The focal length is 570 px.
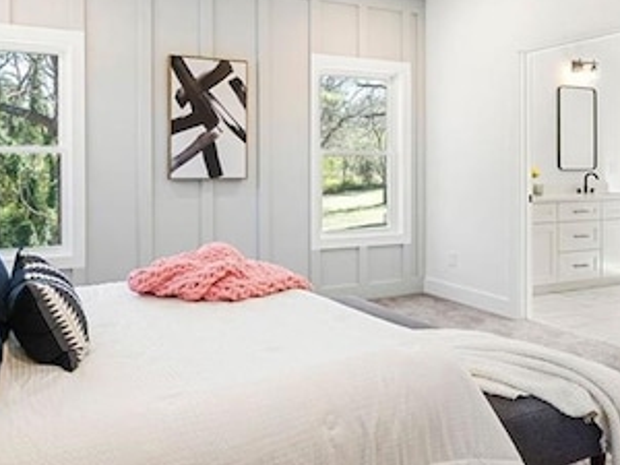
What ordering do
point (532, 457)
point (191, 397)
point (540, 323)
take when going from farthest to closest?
point (540, 323) > point (532, 457) > point (191, 397)

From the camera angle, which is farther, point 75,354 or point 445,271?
point 445,271

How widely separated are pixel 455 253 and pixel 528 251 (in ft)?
2.08

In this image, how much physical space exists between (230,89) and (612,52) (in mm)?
4280

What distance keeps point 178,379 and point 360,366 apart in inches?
20.0

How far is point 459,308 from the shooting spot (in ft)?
16.2

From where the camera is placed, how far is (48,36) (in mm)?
3548

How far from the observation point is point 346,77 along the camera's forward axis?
494 centimetres

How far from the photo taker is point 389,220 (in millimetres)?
5337

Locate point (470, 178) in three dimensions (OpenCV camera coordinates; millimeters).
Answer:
(1310, -478, 4952)

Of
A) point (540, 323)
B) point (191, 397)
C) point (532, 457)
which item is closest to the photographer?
point (191, 397)

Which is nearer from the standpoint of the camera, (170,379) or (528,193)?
(170,379)

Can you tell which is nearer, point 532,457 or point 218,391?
point 218,391

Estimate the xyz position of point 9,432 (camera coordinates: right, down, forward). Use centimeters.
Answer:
(-66, 43, 124)

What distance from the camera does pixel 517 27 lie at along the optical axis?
4.37 m

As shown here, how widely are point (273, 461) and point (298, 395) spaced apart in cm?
18

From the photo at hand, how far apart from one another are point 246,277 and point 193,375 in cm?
108

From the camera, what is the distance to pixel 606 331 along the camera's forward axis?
4.45 metres

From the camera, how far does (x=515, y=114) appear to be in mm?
4501

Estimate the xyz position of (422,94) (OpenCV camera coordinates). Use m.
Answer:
(1.00, -1.28, 5.24)

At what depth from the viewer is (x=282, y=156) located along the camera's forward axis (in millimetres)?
4619

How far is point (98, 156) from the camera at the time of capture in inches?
151

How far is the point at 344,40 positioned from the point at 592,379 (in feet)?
11.6
